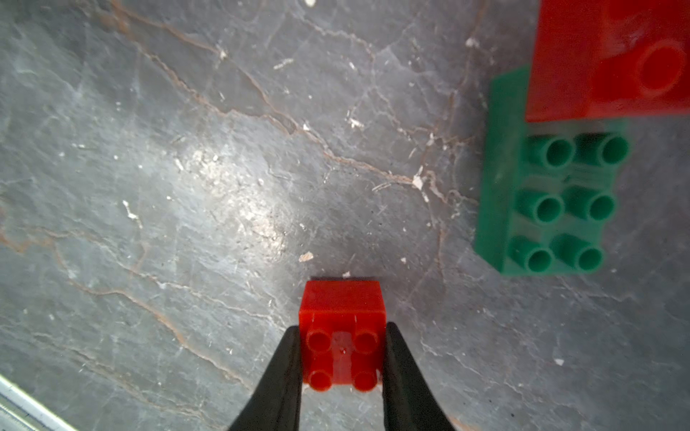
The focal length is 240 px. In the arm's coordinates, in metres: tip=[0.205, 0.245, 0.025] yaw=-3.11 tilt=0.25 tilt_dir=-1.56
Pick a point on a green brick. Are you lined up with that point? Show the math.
Green brick: pixel (523, 208)
Going straight down, the gripper lands at: (341, 347)
Error right in the picture ≈ 0.058 m
Error up in the picture ≈ 0.054 m
Picture right, in the arm's axes = (cos(yaw), sin(yaw)) = (cos(-3.11), sin(-3.11)) = (-1.000, -0.032)
Picture up, in the arm's axes = (-sin(yaw), cos(yaw)) = (0.032, -1.000)
Move = error right × picture right + error up × picture up = 0.058 × (-1.000, -0.032) + 0.054 × (0.032, -1.000) = (-0.056, -0.056) m
Target = tip + move = (0.205, 0.245) + (-0.056, -0.056) = (0.149, 0.189) m
Length of the move = √((-0.056)² + (-0.056)²) = 0.079 m
Lined up (within 0.02 m)? 0.079 ≥ 0.02, so no
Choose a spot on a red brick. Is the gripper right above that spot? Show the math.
Red brick: pixel (341, 302)
Going straight down, the gripper lands at: (341, 347)
Error right in the picture ≈ 0.000 m
Error up in the picture ≈ 0.019 m
Picture right, in the arm's axes = (cos(yaw), sin(yaw)) = (cos(-3.11), sin(-3.11)) = (-1.000, -0.032)
Picture up, in the arm's axes = (-sin(yaw), cos(yaw)) = (0.032, -1.000)
Move = error right × picture right + error up × picture up = 0.000 × (-1.000, -0.032) + 0.019 × (0.032, -1.000) = (0.001, -0.019) m
Target = tip + move = (0.205, 0.245) + (0.001, -0.019) = (0.206, 0.226) m
Length of the move = √(0.001² + (-0.019)²) = 0.019 m
Lined up (within 0.02 m)? 0.019 < 0.02, so yes
